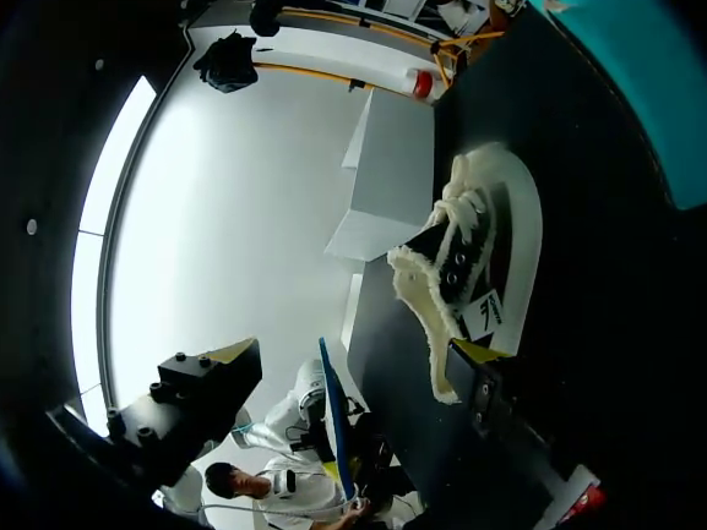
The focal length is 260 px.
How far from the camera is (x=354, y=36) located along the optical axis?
1.413m

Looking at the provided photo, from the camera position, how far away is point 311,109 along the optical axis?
161.1 centimetres

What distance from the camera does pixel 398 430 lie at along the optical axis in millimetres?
361

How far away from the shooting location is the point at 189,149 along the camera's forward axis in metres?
1.449

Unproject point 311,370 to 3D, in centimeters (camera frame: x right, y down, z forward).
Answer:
(-9.4, 23.9, 54.5)

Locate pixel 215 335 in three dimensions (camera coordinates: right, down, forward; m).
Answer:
(-0.892, 0.467, 1.453)

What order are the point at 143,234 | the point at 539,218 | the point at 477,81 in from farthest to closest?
the point at 143,234 → the point at 477,81 → the point at 539,218

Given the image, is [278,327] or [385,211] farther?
[278,327]

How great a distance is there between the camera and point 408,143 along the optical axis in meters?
0.429

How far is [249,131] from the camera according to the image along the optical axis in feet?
5.041

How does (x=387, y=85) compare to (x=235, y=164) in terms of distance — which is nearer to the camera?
(x=235, y=164)

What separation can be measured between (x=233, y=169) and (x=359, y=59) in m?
1.361

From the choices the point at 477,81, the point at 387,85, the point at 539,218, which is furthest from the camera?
the point at 387,85

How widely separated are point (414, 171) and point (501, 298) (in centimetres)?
30.6

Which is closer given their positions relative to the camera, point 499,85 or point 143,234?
point 499,85

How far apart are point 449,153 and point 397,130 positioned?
4.36 inches

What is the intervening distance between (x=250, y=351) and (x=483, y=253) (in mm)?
177

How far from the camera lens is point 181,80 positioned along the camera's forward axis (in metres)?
1.427

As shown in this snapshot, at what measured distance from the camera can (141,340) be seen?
4.405ft

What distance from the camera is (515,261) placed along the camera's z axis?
0.183 m

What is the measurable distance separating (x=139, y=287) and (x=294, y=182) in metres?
1.362

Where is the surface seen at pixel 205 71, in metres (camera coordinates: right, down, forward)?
(-0.876, -1.118, 0.996)

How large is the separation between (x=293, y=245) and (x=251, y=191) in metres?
0.455
